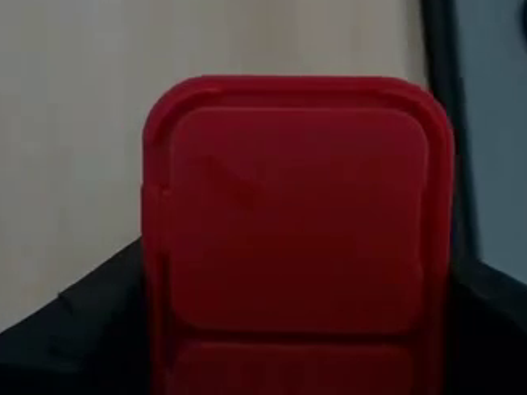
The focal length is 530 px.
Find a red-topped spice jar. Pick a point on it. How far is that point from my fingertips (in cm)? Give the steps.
Where the fingertips would meet: pixel (281, 253), depth ≈ 10.9 cm
Red-topped spice jar: pixel (295, 220), depth ≈ 7.8 cm
Ahead = object depth − fingertip depth = 7.8 − 10.9 = -3.1 cm
Right of the fingertips ≈ -0.1 cm
Down from the fingertips ≈ -1.0 cm
Straight-line distance = √(ahead² + right² + down²) = √((-3.1)² + (-0.1)² + (-1.0)²) = 3.3 cm
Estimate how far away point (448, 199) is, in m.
0.078
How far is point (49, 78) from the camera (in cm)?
37.0
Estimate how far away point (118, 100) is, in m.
0.376
